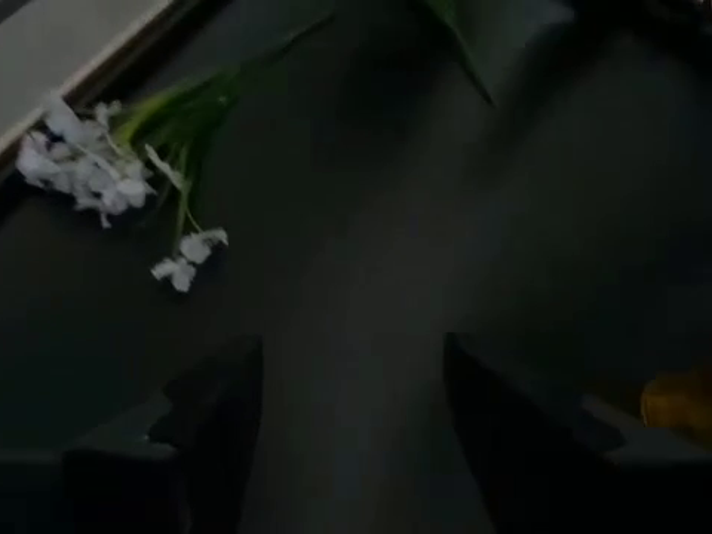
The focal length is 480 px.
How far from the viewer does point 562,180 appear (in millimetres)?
473

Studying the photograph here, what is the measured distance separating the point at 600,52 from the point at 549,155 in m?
0.186

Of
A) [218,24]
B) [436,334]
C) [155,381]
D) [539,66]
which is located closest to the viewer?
[155,381]

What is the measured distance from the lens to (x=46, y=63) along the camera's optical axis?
139.5 cm

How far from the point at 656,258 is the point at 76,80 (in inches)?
20.89

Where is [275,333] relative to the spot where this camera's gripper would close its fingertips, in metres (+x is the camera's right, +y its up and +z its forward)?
(-0.059, -0.027, 0.231)

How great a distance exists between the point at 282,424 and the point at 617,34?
59.0cm

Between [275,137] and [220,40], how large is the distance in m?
0.121

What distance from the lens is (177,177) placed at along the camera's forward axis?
0.360m

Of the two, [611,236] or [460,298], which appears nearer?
[460,298]

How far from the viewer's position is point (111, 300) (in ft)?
1.049

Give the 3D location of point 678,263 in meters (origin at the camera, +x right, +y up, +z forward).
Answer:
(0.296, 0.003, 0.467)

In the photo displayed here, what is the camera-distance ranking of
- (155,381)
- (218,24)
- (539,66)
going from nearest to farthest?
(155,381), (218,24), (539,66)

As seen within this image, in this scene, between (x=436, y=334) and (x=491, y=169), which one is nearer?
(x=436, y=334)

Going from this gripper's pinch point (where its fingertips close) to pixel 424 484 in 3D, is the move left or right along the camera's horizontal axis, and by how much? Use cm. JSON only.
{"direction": "right", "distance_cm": 4.5}

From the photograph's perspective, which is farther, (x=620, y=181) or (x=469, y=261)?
(x=620, y=181)

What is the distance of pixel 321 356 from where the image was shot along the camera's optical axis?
34.3 centimetres

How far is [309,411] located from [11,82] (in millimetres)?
1558

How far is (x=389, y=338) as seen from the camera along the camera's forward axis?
14.24 inches

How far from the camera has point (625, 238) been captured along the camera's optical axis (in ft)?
1.518

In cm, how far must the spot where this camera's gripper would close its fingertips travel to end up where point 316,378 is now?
23.5

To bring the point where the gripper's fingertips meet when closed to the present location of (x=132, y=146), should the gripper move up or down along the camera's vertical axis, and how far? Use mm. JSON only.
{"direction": "up", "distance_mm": 110}

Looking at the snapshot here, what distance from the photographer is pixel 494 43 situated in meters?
0.533

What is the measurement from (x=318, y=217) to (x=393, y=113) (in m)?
0.140

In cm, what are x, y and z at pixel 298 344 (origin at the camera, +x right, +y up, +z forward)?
(-4.1, -5.6, 34.2)

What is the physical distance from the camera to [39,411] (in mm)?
280

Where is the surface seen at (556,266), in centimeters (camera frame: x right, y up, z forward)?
(17.2, 0.0, 42.9)
